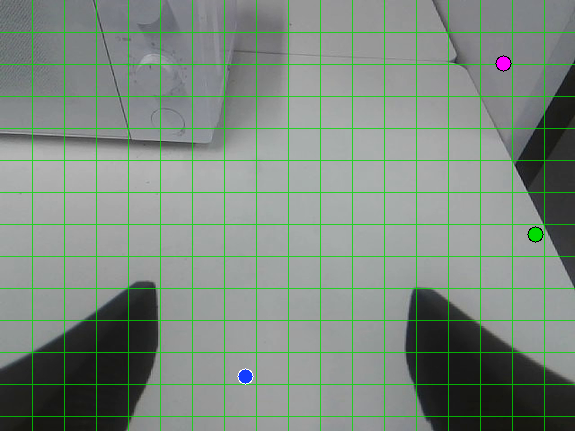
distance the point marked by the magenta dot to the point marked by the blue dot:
19 inches.
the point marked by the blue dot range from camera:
14 inches.
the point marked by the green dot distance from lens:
18 inches.
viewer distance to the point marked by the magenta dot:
22 inches.
